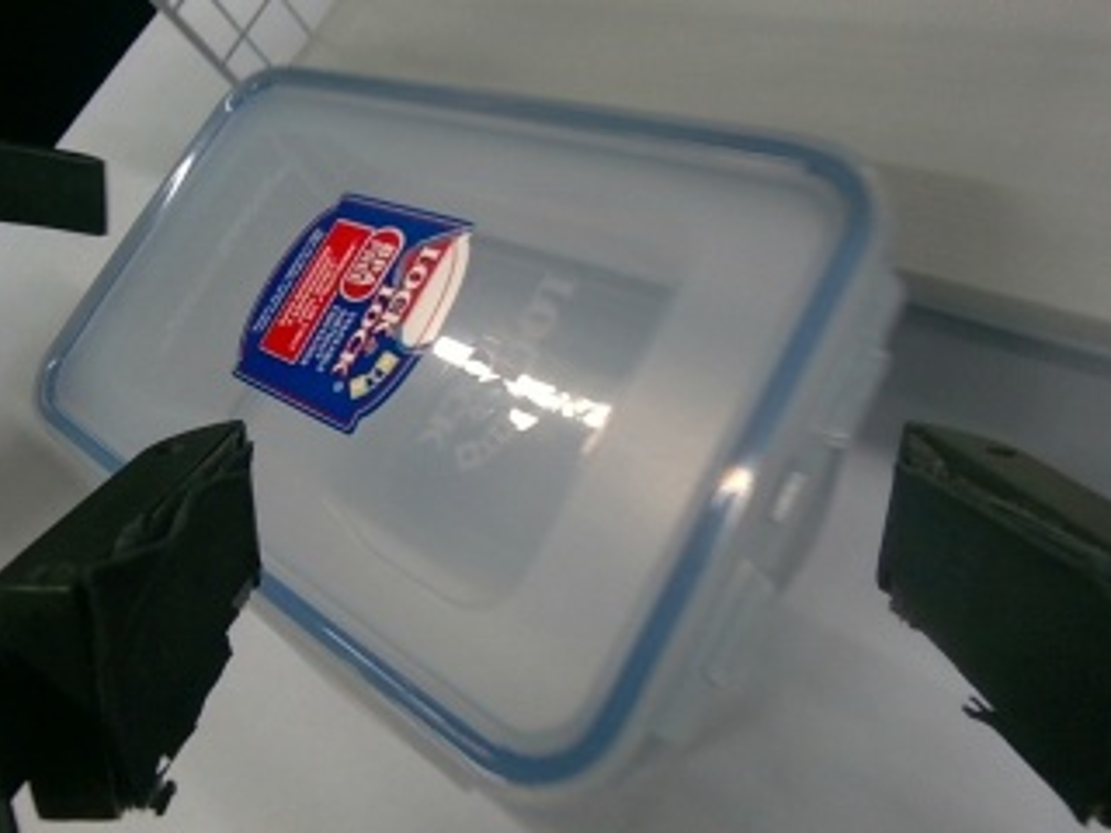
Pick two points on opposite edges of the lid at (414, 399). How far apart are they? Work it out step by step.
Real size ≈ 11.8 cm
Edges: (296, 621), (568, 110)
Size in the image = √((568 - 296)² + (621 - 110)²) = 579 px
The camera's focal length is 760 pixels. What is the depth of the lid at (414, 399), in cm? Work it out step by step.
Distance = focal length · real size / size in the image = 760 · 11.8 / 579 = 15.5 cm
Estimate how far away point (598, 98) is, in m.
0.236
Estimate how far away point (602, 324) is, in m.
0.135
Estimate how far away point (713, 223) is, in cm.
13.4
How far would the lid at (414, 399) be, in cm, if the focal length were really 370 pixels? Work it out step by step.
Distance = focal length · real size / size in the image = 370 · 11.8 / 579 = 7.5 cm
